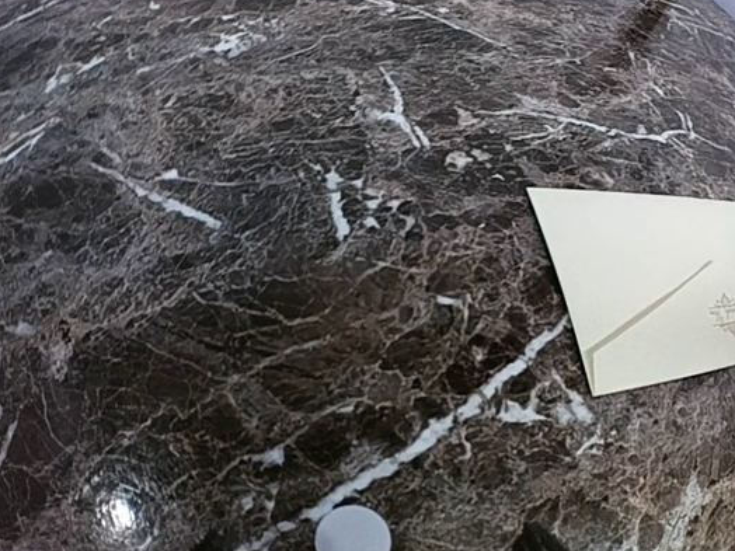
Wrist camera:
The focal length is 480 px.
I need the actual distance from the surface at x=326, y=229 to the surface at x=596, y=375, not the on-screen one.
About 13.4 centimeters
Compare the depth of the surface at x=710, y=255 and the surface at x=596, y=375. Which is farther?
The surface at x=710, y=255
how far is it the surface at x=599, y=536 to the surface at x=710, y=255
About 17.8 centimeters
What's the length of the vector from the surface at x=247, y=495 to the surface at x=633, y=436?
About 16.1 centimeters
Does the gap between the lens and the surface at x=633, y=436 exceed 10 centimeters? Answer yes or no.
Yes
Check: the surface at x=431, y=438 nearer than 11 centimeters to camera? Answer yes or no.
No
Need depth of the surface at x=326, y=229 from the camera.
About 21.0 centimeters
